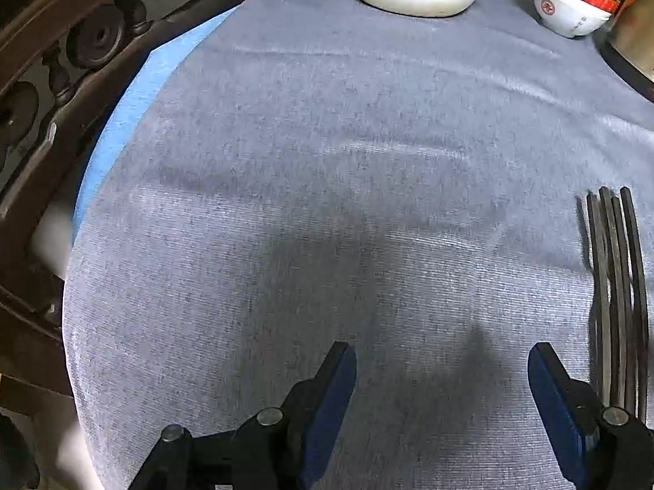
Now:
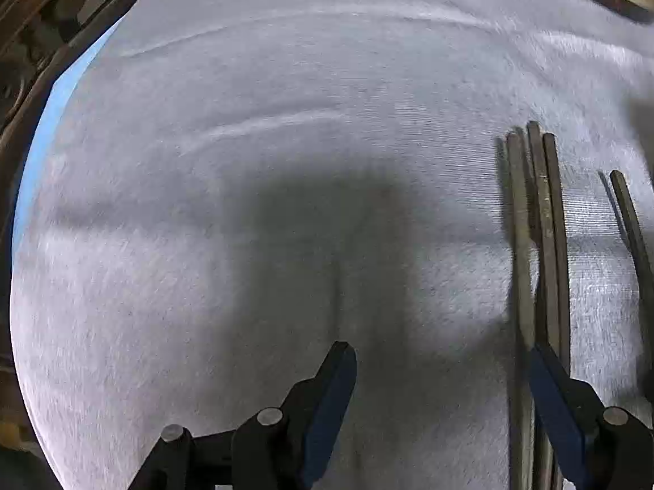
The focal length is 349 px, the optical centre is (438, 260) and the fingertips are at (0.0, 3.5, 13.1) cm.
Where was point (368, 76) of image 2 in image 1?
[480, 130]
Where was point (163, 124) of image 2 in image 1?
[293, 123]
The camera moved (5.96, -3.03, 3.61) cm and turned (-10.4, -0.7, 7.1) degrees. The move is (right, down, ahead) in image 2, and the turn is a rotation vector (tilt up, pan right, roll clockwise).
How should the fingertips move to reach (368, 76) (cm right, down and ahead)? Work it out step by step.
Match in image 1: (480, 130)
Lens distortion: too large to triangulate
Depth ≈ 17.7 cm
Right of the camera ≈ -4.0 cm
Down from the camera ≈ -10.6 cm
Offset = (right, down, depth) − fingertips = (-4.0, -10.6, 17.7) − (0.0, 3.5, 13.1) = (-4.0, -14.1, 4.6) cm
Between the fingers? no
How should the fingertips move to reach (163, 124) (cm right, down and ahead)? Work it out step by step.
Match in image 1: (293, 123)
Lens distortion: too large to triangulate
Depth ≈ 14.3 cm
Right of the camera ≈ -15.9 cm
Down from the camera ≈ -7.9 cm
Offset = (right, down, depth) − fingertips = (-15.9, -7.9, 14.3) − (0.0, 3.5, 13.1) = (-15.9, -11.4, 1.2) cm
Between the fingers? no
